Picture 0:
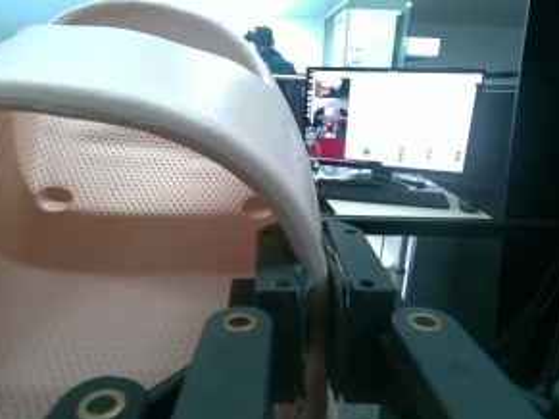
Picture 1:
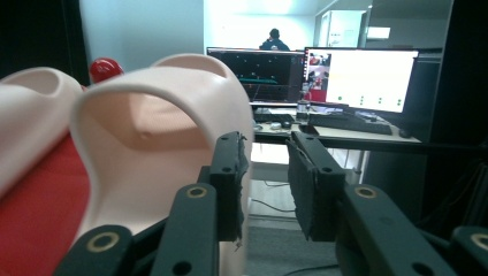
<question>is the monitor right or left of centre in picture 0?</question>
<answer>right</answer>
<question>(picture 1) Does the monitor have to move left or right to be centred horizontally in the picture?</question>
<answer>left</answer>
